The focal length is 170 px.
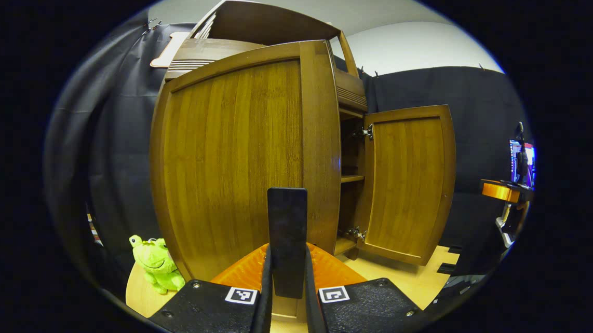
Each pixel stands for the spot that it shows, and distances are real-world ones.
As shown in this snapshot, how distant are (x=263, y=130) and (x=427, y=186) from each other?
0.426m

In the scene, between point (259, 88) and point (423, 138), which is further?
point (423, 138)

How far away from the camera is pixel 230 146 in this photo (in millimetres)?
161

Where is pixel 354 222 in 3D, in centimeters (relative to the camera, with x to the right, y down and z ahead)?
(21.0, 22.5, 54.1)

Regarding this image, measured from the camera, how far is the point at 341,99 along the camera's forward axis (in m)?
0.411

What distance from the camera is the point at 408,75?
3.311ft

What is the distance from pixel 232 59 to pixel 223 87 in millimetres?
46

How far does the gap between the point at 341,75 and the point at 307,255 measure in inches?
20.39

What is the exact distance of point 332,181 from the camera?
0.148 meters

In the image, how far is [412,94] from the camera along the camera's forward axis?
1.103 metres

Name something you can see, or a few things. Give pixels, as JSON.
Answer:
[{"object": "green frog plush", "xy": [157, 263]}, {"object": "screen", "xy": [514, 159]}]

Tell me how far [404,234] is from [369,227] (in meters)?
0.128

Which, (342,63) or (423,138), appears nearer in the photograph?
(423,138)

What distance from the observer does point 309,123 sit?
15.2cm

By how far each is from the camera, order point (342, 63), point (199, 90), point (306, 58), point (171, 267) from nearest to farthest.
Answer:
point (306, 58)
point (199, 90)
point (171, 267)
point (342, 63)

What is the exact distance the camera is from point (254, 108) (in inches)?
6.28

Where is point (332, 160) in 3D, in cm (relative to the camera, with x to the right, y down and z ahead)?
(3.2, -0.6, 14.7)

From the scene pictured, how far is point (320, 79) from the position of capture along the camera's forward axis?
14.6cm
